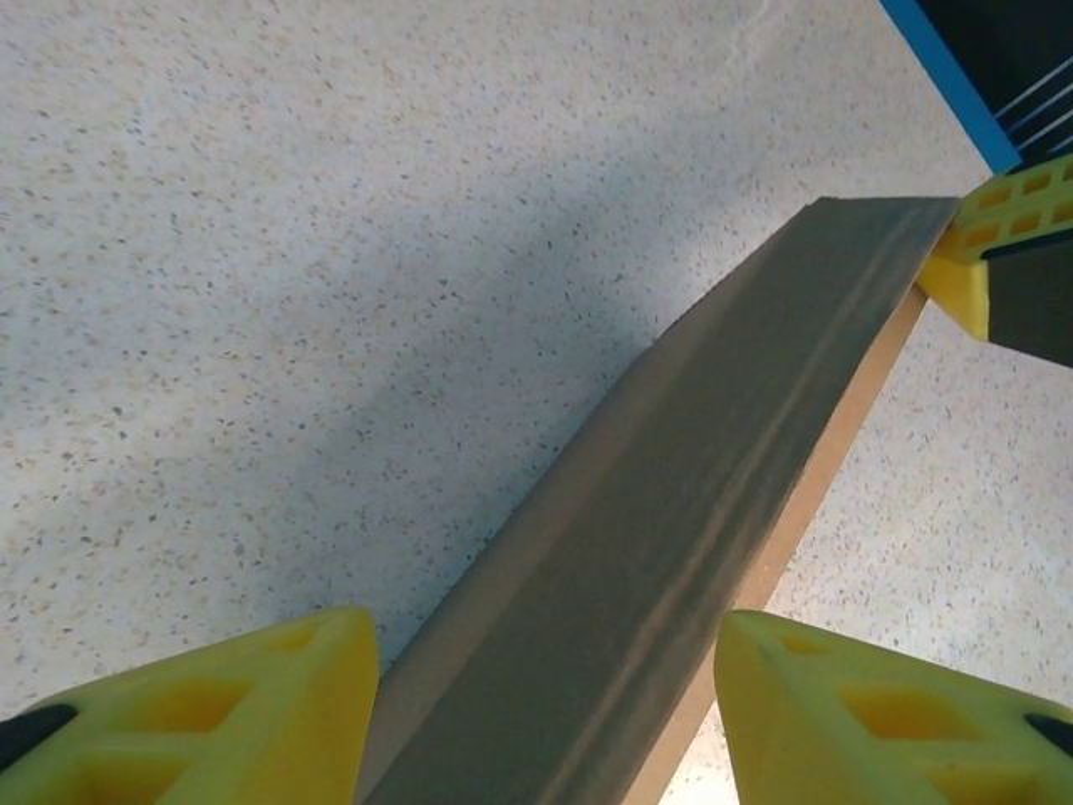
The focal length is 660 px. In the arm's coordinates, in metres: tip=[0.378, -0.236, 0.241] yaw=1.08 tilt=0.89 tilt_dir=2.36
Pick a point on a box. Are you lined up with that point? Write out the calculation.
Box: at (704, 487)
Going straight down, the gripper lands at: (381, 645)
Offset right in the picture ~ 0.056 m
Offset up in the picture ~ 0.037 m
Picture right, in the arm's axes = (cos(yaw), sin(yaw)) = (cos(1.08), sin(1.08)) = (0.471, 0.882)
Picture up, in the arm's axes = (-sin(yaw), cos(yaw)) = (-0.882, 0.471)
Move = offset right * picture right + offset up * picture up = 0.056 * (0.471, 0.882) + 0.037 * (-0.882, 0.471) = (-0.006, 0.067) m
New position = tip + move = (0.378, -0.236) + (-0.006, 0.067) = (0.372, -0.169) m
Length of the move = sqrt((-0.006)**2 + 0.067**2) = 0.067 m
Lined up (within 0.02 m)? 0.067 >= 0.02, so no
